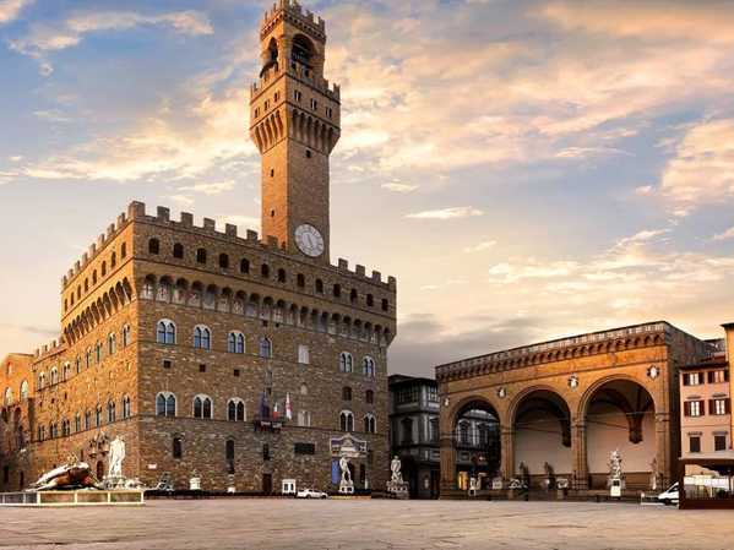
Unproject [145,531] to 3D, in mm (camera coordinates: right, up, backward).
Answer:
(-5010, -5787, -20880)

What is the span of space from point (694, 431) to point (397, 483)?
2204 cm

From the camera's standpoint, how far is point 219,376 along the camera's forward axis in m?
60.2

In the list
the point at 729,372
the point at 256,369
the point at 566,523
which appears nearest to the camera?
the point at 566,523

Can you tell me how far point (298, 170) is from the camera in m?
69.7

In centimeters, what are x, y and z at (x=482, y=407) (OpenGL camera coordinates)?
(908, -1044, -7224)

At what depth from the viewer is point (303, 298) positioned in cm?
6645

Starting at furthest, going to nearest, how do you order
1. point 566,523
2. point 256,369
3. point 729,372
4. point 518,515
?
point 256,369
point 729,372
point 518,515
point 566,523

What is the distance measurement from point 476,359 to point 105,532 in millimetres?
50392

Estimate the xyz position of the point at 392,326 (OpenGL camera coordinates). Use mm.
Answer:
(2088, -4174, -74471)

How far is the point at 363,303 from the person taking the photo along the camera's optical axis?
7184 centimetres

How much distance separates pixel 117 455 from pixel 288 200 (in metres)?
25.3

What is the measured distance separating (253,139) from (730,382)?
40031 mm

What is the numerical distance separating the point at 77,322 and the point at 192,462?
17.0 m

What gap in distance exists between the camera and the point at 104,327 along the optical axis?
62425 mm

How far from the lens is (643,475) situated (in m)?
61.0

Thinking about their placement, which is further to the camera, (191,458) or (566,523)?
(191,458)

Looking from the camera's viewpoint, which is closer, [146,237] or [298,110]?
[146,237]

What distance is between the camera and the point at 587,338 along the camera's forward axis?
60.2m

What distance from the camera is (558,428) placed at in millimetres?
68107

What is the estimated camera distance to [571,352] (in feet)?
201

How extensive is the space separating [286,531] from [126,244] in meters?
39.6
